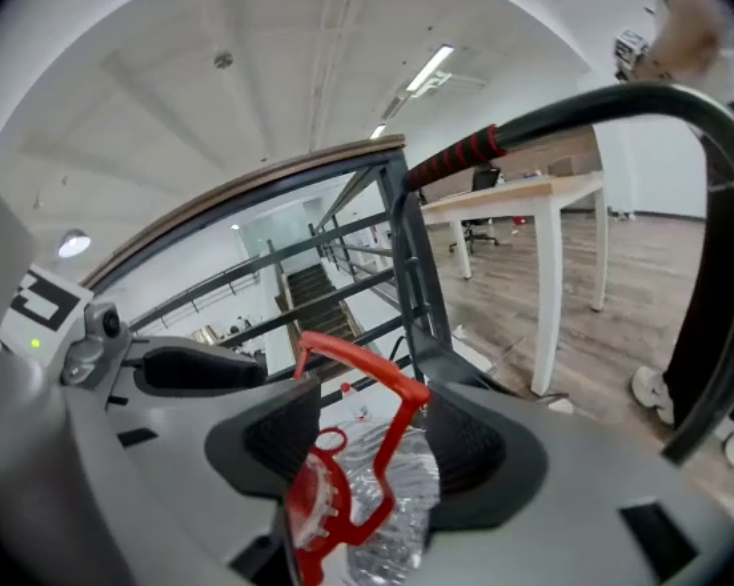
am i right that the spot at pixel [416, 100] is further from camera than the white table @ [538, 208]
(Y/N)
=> Y.
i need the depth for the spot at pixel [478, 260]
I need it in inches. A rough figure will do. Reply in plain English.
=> The estimated depth of the spot at pixel [478, 260] from the camera is 82 inches.
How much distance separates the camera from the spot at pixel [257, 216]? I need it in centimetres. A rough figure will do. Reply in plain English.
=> The spot at pixel [257, 216] appears at a camera distance of 603 centimetres.
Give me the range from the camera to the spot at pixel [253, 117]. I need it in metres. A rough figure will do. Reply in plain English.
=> From where the picture was taken, the spot at pixel [253, 117] is about 2.86 metres away.
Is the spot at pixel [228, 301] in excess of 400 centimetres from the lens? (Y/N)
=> Y.
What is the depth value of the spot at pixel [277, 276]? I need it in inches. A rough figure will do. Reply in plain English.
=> The estimated depth of the spot at pixel [277, 276] from the camera is 215 inches.
